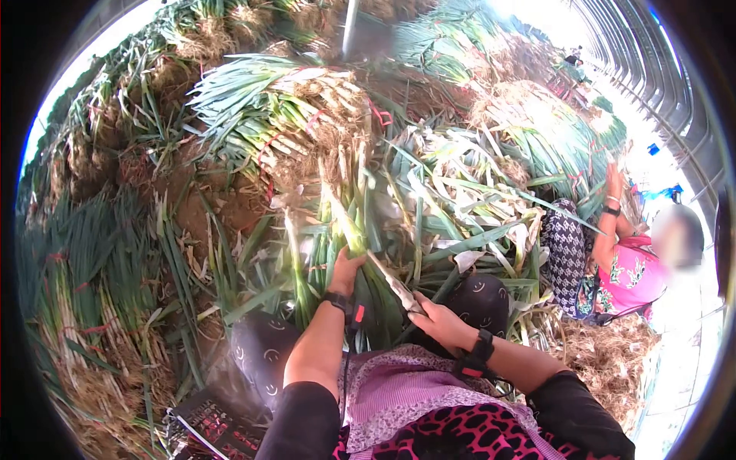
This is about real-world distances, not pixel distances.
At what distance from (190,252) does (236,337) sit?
24.96 inches

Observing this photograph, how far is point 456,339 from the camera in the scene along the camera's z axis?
1.209ft

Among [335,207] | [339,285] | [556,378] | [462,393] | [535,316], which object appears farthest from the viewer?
[535,316]

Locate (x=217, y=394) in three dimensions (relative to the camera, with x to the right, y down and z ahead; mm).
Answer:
(-584, 551, 586)

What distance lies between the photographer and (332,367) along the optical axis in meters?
0.338

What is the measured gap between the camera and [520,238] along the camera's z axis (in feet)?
1.897

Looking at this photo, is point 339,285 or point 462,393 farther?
point 339,285

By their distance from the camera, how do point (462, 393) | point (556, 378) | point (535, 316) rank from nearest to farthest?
point (462, 393), point (556, 378), point (535, 316)

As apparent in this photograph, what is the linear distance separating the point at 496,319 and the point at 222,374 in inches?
34.90

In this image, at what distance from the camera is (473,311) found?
0.438 m

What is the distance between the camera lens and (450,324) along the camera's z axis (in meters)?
0.385

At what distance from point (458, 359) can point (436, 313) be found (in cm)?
9.8

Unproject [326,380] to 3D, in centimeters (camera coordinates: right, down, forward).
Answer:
(-7.5, 20.2, 30.4)

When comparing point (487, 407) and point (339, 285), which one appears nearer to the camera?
point (487, 407)

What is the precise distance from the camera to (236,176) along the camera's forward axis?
0.887 meters

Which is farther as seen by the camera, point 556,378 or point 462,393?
point 556,378

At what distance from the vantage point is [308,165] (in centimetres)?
69.9

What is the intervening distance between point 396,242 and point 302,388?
0.478 meters

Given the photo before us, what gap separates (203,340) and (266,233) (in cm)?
48.4

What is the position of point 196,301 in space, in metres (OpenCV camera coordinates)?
(-0.670, 0.211, 0.671)

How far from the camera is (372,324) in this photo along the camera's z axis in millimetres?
521

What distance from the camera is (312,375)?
29.9 cm

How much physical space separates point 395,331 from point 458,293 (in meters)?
0.170
